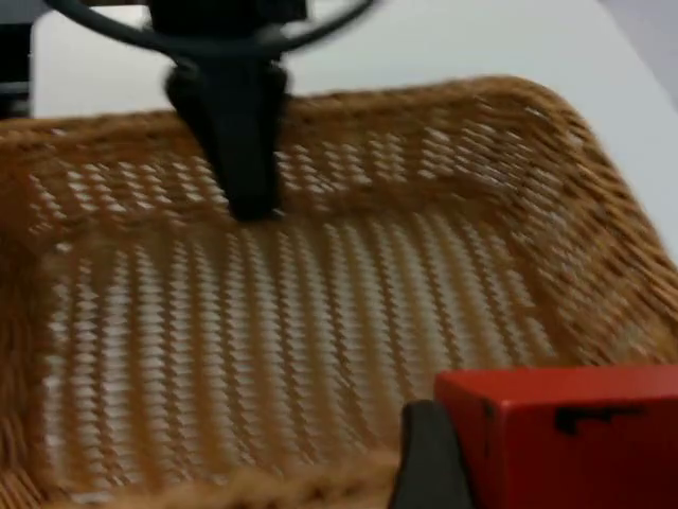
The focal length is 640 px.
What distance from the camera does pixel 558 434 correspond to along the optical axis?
7.8 cm

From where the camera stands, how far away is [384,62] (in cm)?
71.5

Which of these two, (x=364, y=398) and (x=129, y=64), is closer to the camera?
(x=364, y=398)

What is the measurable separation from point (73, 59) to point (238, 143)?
0.435 m

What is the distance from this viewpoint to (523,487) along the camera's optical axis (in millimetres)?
76

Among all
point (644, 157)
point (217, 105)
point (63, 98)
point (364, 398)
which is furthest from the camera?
point (644, 157)

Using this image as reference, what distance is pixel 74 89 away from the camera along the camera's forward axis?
2.060ft

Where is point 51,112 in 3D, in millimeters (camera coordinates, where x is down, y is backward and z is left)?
(-149, -607, 266)

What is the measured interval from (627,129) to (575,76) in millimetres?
89

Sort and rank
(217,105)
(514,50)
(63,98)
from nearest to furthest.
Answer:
(217,105) → (63,98) → (514,50)

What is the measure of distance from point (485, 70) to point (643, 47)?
21.4cm

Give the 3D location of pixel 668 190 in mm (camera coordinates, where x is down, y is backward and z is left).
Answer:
(-85, -671, -341)

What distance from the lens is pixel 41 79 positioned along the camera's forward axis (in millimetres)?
628

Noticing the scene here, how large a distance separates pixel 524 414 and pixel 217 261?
1.149 feet

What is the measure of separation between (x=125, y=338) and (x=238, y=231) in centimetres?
17.4

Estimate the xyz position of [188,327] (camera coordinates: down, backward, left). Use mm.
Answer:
(46, -550, 127)

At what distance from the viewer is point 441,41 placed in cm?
74.7

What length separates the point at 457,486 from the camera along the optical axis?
83 millimetres

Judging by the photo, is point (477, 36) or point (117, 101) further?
point (477, 36)

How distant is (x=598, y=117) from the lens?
28.22 inches

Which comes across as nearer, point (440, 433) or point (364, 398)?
point (440, 433)

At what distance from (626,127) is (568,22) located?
0.580 feet

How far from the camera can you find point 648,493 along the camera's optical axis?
0.253 feet
